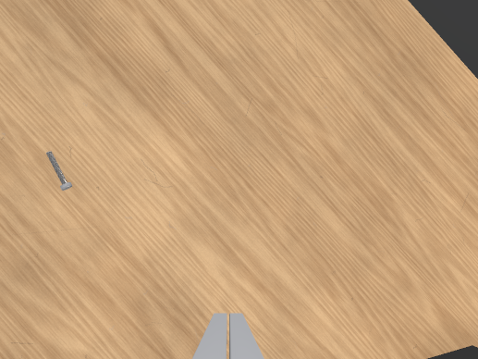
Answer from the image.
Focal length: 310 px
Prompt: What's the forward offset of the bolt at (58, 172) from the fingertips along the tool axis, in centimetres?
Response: 6.3 centimetres in the pointing direction.

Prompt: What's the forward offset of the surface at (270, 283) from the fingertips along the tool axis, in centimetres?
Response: 5.1 centimetres in the pointing direction.

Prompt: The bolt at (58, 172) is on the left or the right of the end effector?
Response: Looks like left.

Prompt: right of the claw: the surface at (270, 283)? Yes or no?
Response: yes

